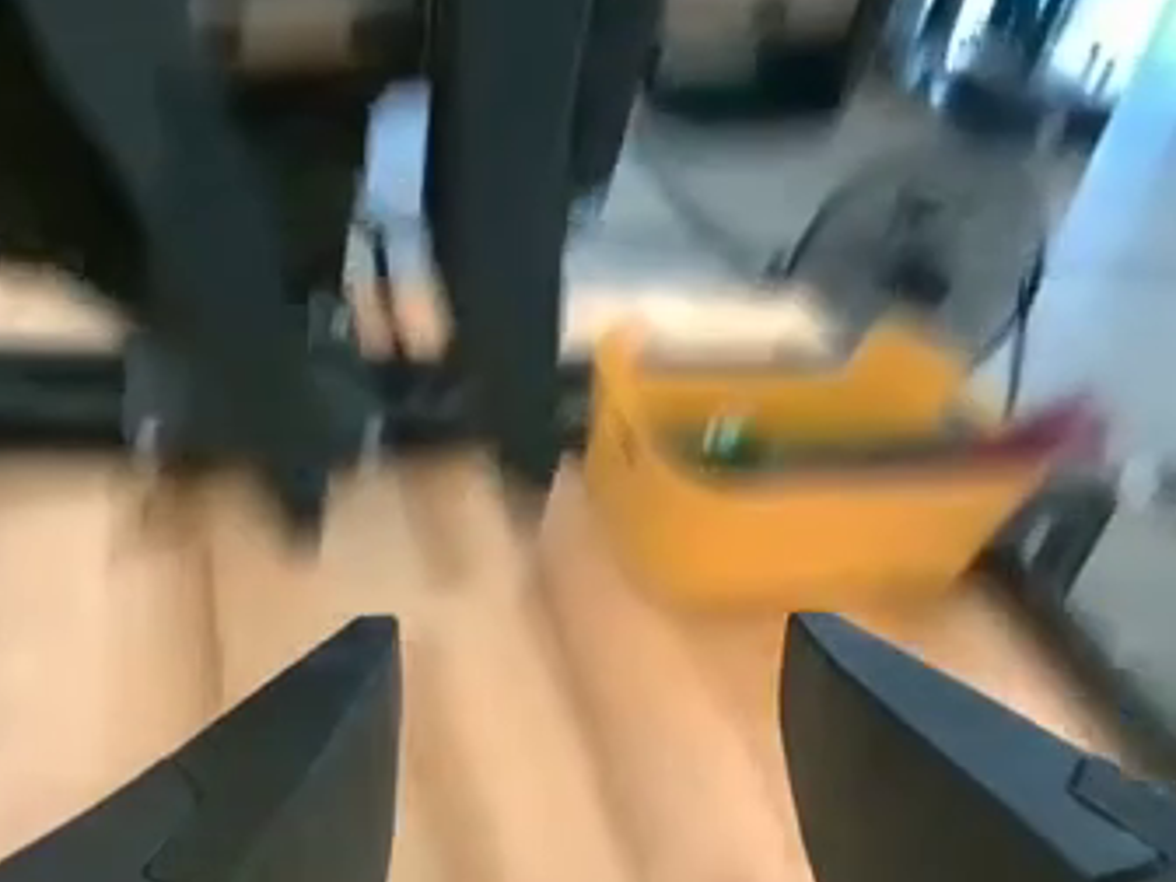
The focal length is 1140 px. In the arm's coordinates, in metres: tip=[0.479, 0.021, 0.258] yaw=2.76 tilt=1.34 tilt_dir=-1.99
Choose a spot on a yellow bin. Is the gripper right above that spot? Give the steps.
Yellow bin: pixel (810, 540)
Spot straight below the gripper: below the picture
Offset right in the picture ≈ 0.165 m
Offset up in the picture ≈ 0.324 m
Picture right, in the arm's axes = (cos(yaw), sin(yaw)) = (cos(2.76), sin(2.76)) = (-0.928, 0.372)
Picture up, in the arm's axes = (-sin(yaw), cos(yaw)) = (-0.372, -0.928)
Move = offset right × picture right + offset up × picture up = 0.165 × (-0.928, 0.372) + 0.324 × (-0.372, -0.928) = (-0.274, -0.239) m
Goal = tip + move = (0.479, 0.021) + (-0.274, -0.239) = (0.205, -0.218) m
Distance to move = √((-0.274)² + (-0.239)²) = 0.364 m
Lined up (within 0.02 m)? 0.364 ≥ 0.02, so no
